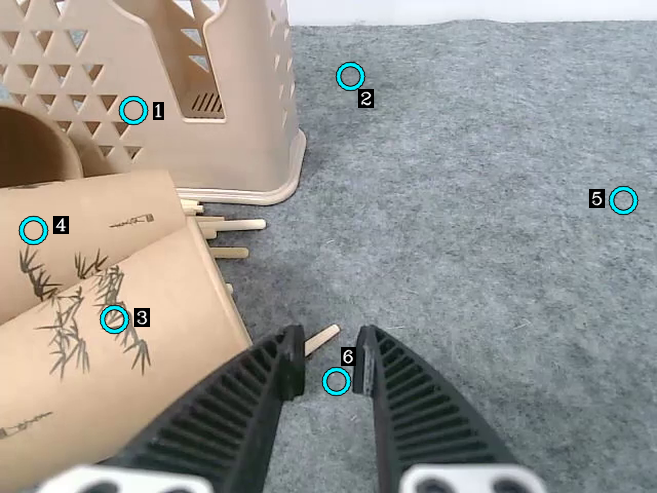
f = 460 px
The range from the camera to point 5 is 26.0 centimetres.
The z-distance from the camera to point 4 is 16.5 centimetres.
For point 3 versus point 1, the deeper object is point 1.
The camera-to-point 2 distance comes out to 35.7 centimetres.
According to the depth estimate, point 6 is 20.0 centimetres from the camera.
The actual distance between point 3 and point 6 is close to 9.5 centimetres.
